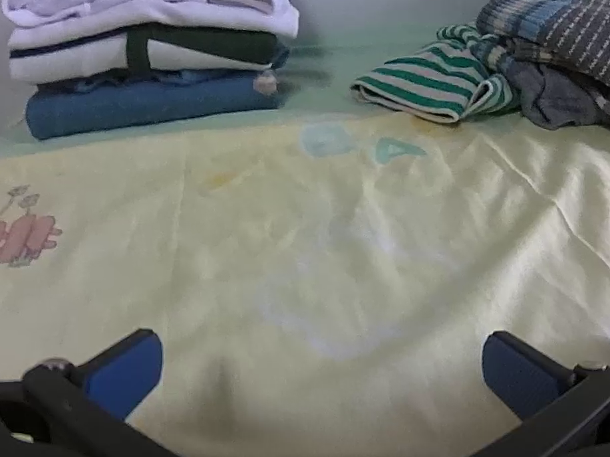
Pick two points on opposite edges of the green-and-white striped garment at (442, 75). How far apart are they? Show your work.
True span ~ 11.8 cm
Opposite edges: (354, 95), (493, 65)
Span in pixels = sqrt((493 - 354)**2 + (95 - 65)**2) = 142 px
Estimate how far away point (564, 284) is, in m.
0.208
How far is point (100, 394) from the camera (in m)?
0.099
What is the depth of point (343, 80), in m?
0.452
